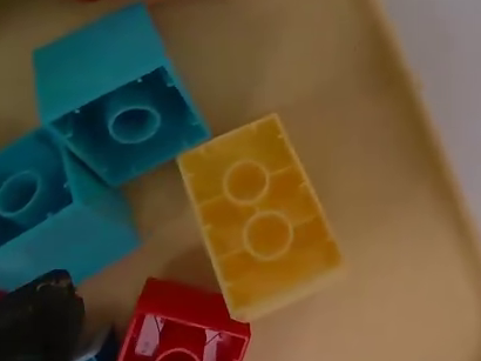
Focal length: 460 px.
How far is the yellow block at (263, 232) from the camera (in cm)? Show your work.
Real size: about 5.0 cm
Edges: (222, 135), (293, 300)
Size in pixels = sqrt((293 - 222)^2 + (300 - 135)^2) = 180 px
Distance from the camera = focal length * real size / size in pixels = 460 * 5.0 / 180 = 12.8 cm
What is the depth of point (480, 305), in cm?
15.7
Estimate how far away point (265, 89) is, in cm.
14.4
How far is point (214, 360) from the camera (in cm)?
13.0
